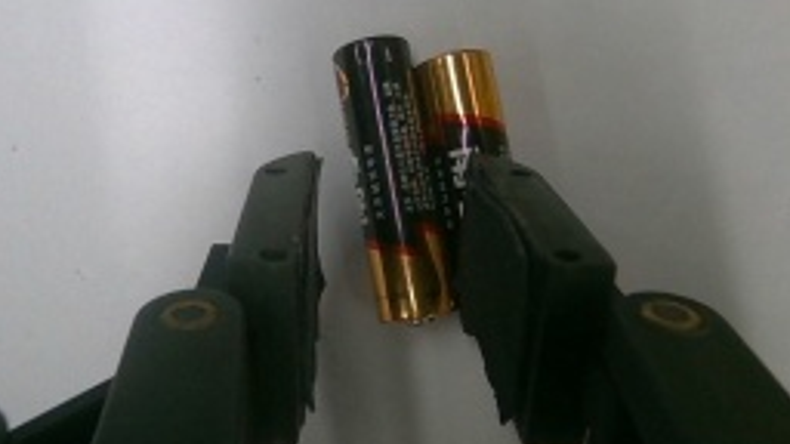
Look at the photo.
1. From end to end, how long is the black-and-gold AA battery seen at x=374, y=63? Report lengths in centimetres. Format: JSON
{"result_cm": 4.7}
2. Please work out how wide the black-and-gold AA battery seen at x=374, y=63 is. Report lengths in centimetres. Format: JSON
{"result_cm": 1.1}
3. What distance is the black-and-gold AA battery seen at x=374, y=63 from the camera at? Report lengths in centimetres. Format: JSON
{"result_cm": 10.8}
